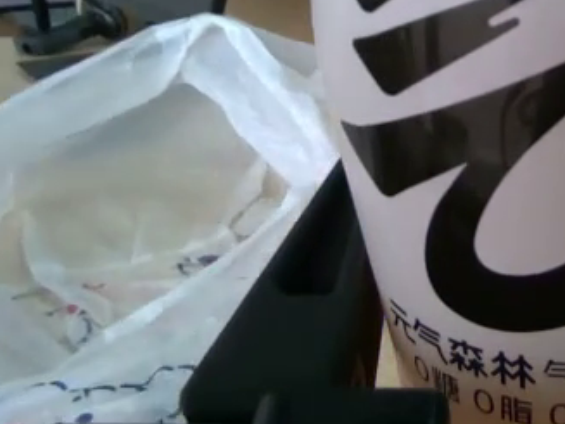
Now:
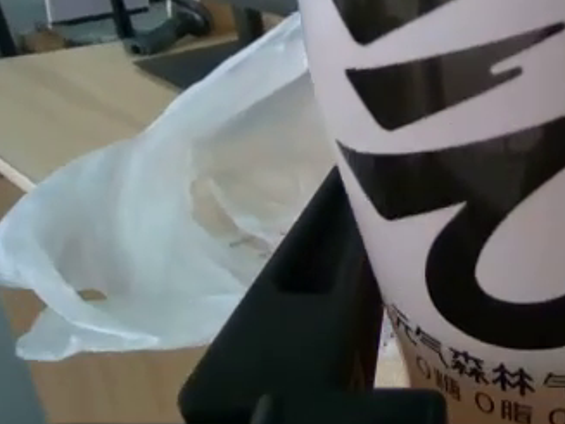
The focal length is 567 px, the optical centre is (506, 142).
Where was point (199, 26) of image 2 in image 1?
[110, 28]
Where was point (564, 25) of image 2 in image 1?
moved
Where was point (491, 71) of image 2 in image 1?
moved
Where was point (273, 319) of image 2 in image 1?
on the gripper
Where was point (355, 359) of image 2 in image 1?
on the gripper
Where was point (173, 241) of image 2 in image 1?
out of view
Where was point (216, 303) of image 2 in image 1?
out of view
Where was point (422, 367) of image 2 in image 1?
on the gripper
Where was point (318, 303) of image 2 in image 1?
on the gripper
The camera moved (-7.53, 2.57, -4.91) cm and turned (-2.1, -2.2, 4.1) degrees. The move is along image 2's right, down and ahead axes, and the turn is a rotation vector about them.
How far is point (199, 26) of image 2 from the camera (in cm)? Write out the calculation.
Match in image 1: (110, 28)
Lens distortion: small
Without the rotation = (110, 28) rotated by (2.1, 2.2, -4.1) degrees = (131, 37)
Shift in x = 131 − 199 = -68 px
Pixels from centre = 131 − 506 = -375 px
Depth = (focal length × move right − pixels from centre × move ahead) / shift = (567 × (-7.53) − (-375) × (-4.91)) / (-68) = (-4269.51 − 1841.25) / (-68) = -6110.76 / (-68) = 89.9 cm
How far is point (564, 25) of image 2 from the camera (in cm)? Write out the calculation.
Match in image 1: it moved, so can't triangulate
Estimated depth ≈ 5.5 cm
